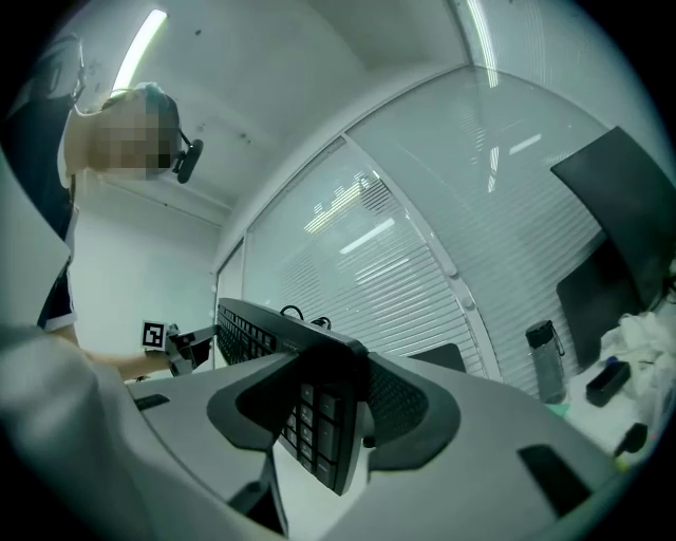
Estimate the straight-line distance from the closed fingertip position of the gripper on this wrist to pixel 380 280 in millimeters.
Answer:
481

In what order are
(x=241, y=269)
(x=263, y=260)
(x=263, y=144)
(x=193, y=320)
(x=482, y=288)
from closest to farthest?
1. (x=482, y=288)
2. (x=263, y=260)
3. (x=241, y=269)
4. (x=193, y=320)
5. (x=263, y=144)

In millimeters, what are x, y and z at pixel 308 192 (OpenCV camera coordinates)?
(-181, -558, 1021)

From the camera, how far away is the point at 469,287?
37.5 centimetres

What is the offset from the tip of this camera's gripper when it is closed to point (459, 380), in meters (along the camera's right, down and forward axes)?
(0.065, -0.003, -0.052)

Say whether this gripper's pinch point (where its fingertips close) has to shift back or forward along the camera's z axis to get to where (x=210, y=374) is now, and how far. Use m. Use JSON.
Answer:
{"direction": "back", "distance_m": 0.047}

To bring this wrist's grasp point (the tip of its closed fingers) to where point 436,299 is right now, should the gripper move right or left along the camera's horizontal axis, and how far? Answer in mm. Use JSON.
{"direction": "right", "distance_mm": 310}

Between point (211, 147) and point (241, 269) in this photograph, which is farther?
point (211, 147)

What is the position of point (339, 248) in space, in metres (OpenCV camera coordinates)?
(0.019, -0.113, 0.714)

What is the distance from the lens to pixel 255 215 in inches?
57.55

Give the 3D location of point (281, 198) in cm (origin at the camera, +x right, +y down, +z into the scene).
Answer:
(-47.0, -66.2, 127.8)

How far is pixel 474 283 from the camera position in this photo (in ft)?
1.209

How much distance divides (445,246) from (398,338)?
1.076 feet

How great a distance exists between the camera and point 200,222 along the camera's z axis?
202.6cm

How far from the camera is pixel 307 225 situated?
35.83 inches

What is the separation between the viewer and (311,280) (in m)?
0.768

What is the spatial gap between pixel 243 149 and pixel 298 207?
1733mm

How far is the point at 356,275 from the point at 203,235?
259.9cm

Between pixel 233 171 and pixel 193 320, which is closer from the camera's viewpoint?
pixel 193 320

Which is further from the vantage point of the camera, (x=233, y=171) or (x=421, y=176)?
(x=233, y=171)

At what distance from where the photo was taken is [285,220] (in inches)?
43.27

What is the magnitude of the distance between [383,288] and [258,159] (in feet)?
8.192

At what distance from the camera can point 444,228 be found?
46.1 centimetres

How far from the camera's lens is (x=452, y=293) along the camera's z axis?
402mm

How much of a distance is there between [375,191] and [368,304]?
511 millimetres

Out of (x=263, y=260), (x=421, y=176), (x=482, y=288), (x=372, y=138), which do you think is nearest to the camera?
(x=482, y=288)

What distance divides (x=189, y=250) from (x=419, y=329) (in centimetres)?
267.1
